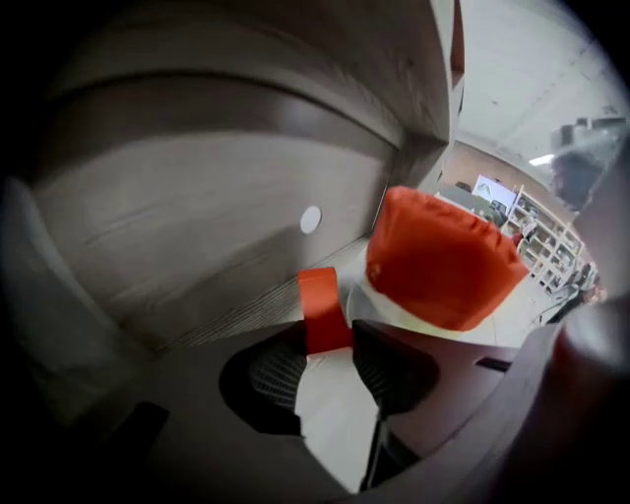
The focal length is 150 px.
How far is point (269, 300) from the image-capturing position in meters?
0.239

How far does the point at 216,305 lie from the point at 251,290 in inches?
2.22

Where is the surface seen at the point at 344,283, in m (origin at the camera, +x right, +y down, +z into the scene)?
(0.045, 0.073, 0.306)

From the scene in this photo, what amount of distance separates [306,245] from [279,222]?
8.4 centimetres

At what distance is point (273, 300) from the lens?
240mm

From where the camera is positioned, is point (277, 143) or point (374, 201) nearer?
point (277, 143)

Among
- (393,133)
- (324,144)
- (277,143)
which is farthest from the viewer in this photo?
(393,133)

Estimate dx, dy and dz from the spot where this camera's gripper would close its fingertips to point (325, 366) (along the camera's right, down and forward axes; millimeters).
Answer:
(-5, 105, 58)

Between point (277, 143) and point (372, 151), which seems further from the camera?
point (372, 151)

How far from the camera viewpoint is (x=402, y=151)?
0.341 m

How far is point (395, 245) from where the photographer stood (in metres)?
0.132

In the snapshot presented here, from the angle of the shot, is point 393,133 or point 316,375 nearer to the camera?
point 316,375

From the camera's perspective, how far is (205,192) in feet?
0.355

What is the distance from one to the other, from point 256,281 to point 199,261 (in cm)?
9.4

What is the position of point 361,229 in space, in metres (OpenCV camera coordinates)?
(0.115, -0.055, 0.426)

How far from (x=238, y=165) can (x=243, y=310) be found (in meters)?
0.208

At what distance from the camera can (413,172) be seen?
0.344 meters

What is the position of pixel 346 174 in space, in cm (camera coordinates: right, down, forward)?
(4.2, -13.4, 25.0)

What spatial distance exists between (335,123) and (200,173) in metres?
0.181

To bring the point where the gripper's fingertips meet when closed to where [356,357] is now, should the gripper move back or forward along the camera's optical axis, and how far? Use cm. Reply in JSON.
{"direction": "back", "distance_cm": 2.0}

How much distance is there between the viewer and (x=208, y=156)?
3.72 inches

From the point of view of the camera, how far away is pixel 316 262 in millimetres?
326

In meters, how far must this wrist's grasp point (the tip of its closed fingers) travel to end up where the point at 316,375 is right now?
0.121

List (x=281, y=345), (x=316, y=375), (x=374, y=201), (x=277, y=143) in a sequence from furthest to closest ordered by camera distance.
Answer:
1. (x=374, y=201)
2. (x=316, y=375)
3. (x=277, y=143)
4. (x=281, y=345)

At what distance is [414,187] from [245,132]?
0.417m

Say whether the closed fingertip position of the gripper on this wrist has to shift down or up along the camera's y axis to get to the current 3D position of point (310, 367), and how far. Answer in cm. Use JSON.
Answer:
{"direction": "down", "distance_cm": 10.3}

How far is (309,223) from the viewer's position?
0.244 metres
